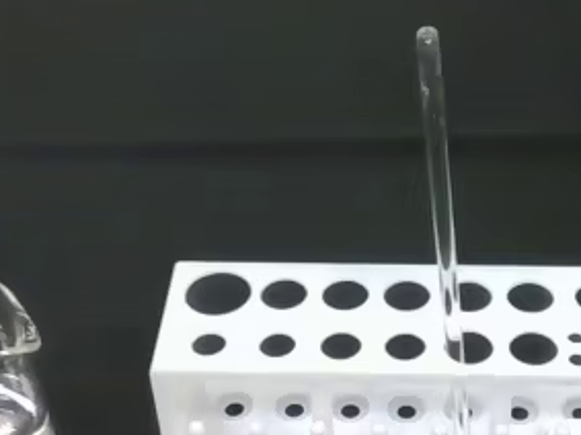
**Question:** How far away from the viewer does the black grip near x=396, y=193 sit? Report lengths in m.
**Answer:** I can't tell, because I don't see any black grip.

**Question:** At which pixel can you see the holed white rack, and how far away, in m?
**Answer:** x=411, y=409, 0.57 meters

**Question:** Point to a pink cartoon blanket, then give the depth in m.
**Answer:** I don't see the pink cartoon blanket anywhere in the frame.

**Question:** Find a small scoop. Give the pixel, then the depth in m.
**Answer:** No small scoop in view, so I can't say.

